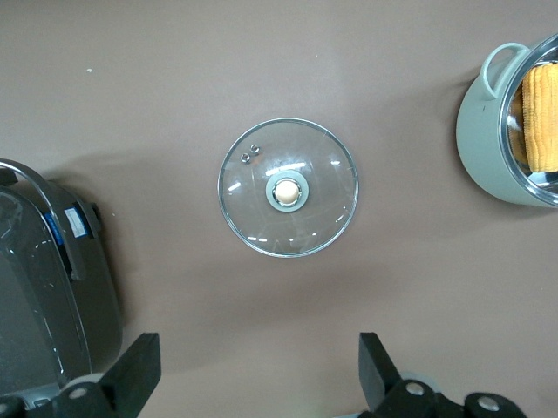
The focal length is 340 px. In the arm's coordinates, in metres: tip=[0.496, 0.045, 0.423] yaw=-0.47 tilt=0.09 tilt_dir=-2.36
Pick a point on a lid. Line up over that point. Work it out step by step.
Lid: pixel (323, 187)
Going straight down, the gripper lands at: (282, 207)
Gap right in the image ≈ 0.070 m
Gap up in the image ≈ 0.032 m
Image right, in the arm's axes = (cos(yaw), sin(yaw)) = (cos(-0.47), sin(-0.47)) = (0.892, -0.453)
Image up, in the arm's axes = (-sin(yaw), cos(yaw)) = (0.453, 0.892)
Move = gap right × image right + gap up × image up = 0.070 × (0.892, -0.453) + 0.032 × (0.453, 0.892) = (0.077, -0.003) m
Goal = tip + move = (0.496, 0.045) + (0.077, -0.003) = (0.573, 0.042) m
Distance to move = √(0.077² + (-0.003)²) = 0.077 m
Lined up before moving (within 0.02 m)? 0.077 ≥ 0.02, so no
